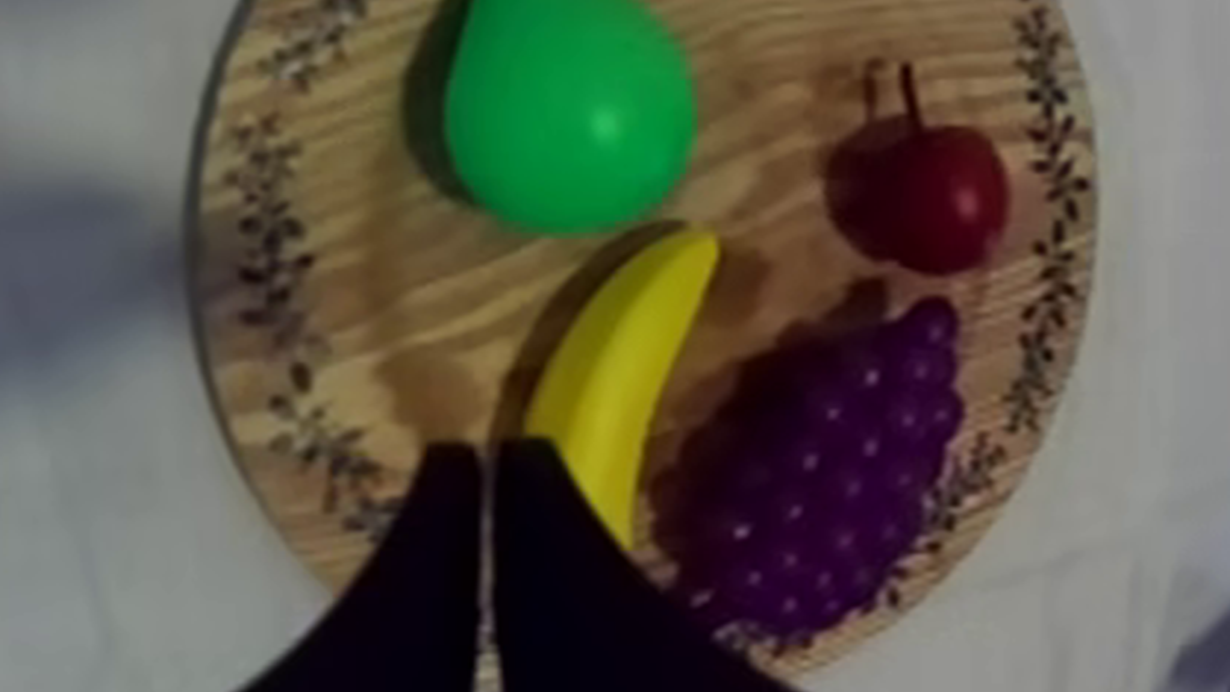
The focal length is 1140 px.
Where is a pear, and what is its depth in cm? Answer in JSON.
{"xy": [566, 101], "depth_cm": 30.0}
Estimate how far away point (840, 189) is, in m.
0.383
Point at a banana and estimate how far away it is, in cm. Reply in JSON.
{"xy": [613, 378], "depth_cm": 33.3}
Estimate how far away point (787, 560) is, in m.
0.340
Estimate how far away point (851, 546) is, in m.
0.341
